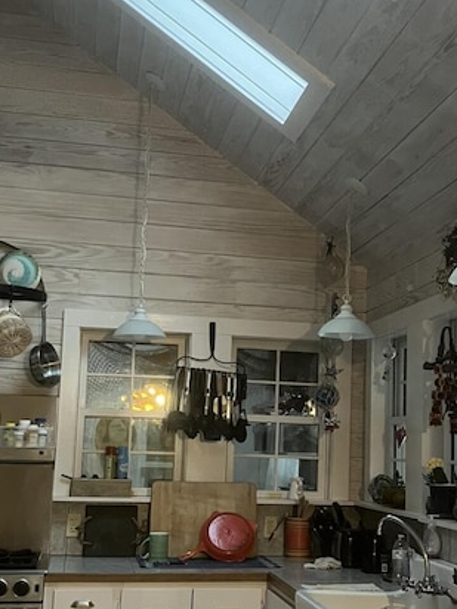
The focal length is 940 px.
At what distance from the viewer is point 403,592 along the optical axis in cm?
348

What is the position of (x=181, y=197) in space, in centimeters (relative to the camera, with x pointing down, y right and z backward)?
(-56, -25, -500)

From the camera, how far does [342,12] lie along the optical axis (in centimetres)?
307

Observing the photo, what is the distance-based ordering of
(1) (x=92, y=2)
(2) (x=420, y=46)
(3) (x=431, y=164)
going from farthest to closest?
(1) (x=92, y=2) → (3) (x=431, y=164) → (2) (x=420, y=46)

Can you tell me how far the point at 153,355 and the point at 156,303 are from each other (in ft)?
0.92

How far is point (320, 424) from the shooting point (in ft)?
16.5

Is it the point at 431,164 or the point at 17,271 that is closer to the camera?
the point at 431,164

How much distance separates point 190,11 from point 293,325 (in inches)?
68.0

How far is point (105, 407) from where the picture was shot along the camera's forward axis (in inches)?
191

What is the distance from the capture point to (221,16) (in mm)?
3653

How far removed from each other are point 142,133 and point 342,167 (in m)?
1.34

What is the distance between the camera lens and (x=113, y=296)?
16.0 ft

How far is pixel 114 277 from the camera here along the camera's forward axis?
4.89 m

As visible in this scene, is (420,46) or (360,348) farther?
(360,348)

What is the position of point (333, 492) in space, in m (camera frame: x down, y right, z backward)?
(1.00, 0.56, -4.93)

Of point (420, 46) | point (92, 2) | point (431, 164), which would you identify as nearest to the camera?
point (420, 46)

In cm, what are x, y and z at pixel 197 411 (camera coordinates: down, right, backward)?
(53, -15, -469)

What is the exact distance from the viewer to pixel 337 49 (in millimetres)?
3266

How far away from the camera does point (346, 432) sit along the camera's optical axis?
4.99 meters

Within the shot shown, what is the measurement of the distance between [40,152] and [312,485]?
2.25 m

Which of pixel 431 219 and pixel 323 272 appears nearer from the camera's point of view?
pixel 431 219

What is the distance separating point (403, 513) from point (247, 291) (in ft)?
4.76

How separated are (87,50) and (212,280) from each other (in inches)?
53.5
